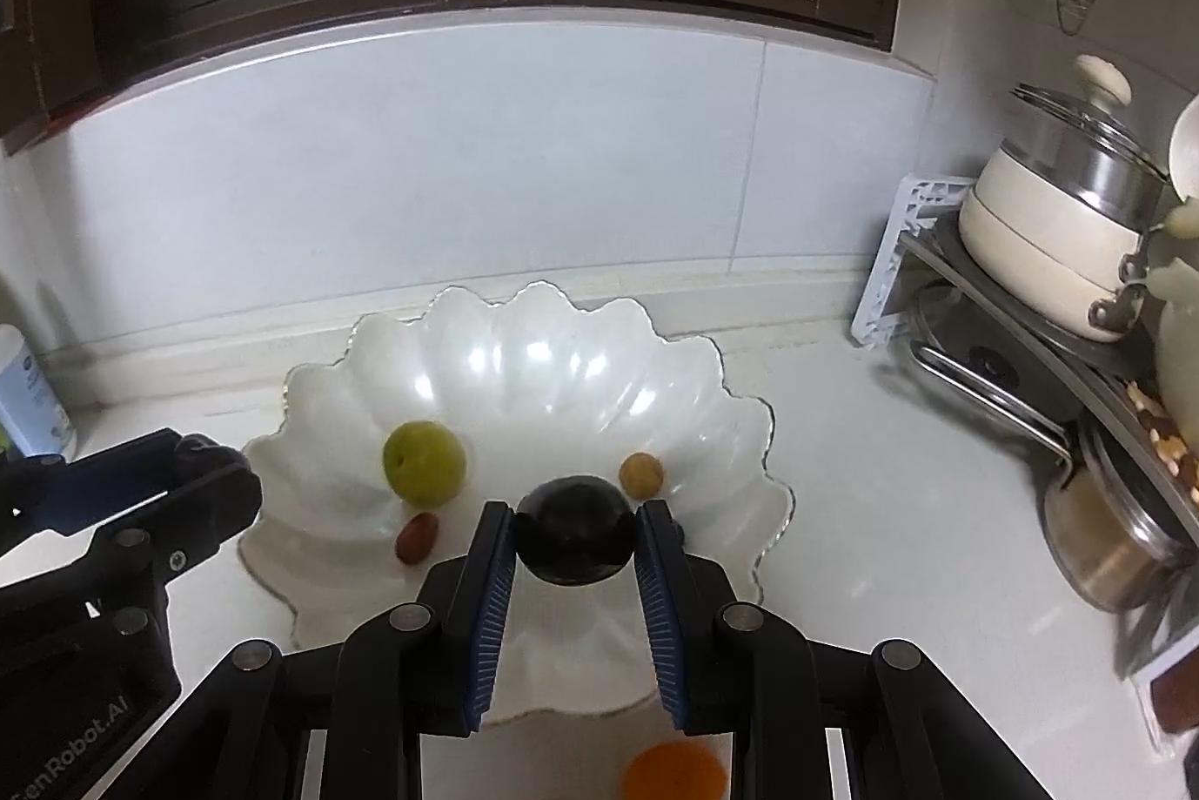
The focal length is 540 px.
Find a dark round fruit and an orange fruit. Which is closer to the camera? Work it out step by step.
Dark round fruit: at (573, 528), depth ≈ 11.3 cm
Orange fruit: at (675, 784), depth ≈ 17.0 cm
Depths: 11.3 < 17.0
Closer: dark round fruit
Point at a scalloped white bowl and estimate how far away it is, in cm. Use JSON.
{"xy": [545, 387], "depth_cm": 36.6}
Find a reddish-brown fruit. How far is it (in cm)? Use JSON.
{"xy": [414, 544], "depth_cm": 26.9}
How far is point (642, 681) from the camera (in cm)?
18.4
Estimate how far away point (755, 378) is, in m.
0.412
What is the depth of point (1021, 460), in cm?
33.9
